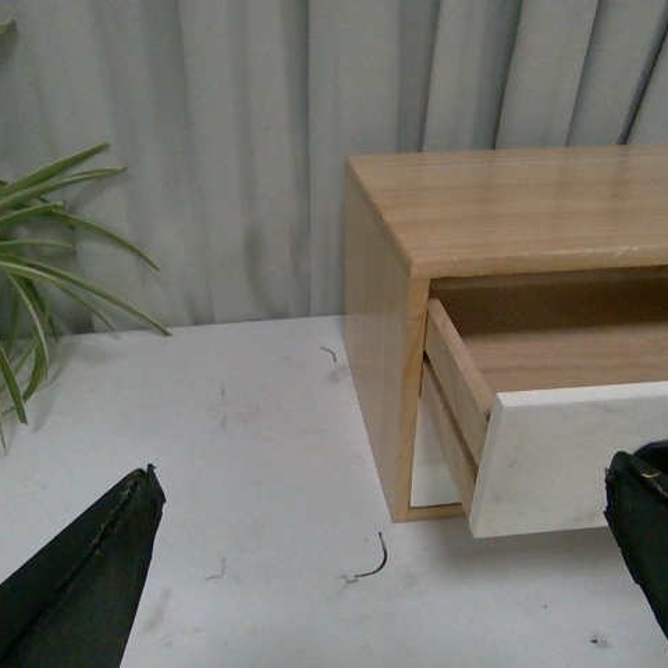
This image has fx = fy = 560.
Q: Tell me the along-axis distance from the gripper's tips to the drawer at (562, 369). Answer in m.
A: Around 0.213 m forward.
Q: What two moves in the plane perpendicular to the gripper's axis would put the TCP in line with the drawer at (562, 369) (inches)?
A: It's 5.7 in right and 4.7 in down.
